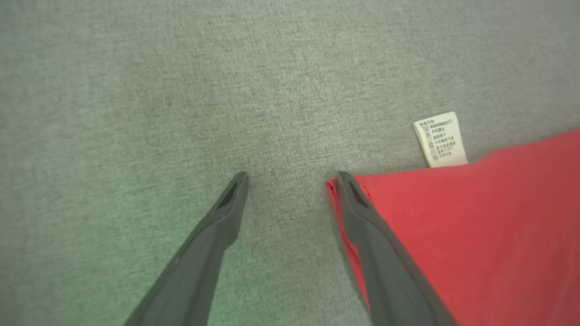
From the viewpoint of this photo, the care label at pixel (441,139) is 12.2 cm away.
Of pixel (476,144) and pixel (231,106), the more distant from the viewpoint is pixel (476,144).
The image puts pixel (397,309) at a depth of 5.9 cm.
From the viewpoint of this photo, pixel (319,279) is 10.6 cm away.
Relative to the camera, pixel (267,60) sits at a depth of 10.6 cm.
